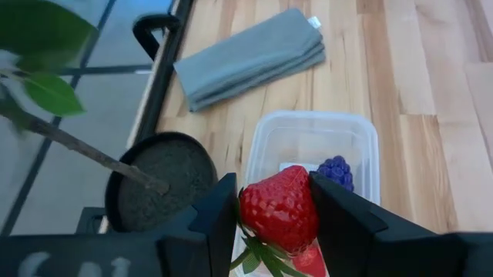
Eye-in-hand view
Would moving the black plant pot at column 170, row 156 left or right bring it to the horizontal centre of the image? right
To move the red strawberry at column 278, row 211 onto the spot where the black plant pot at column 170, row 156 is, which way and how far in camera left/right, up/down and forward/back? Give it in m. 0.099 to the left, 0.006 up and 0.198 forward
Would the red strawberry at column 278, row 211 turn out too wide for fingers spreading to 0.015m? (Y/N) Y
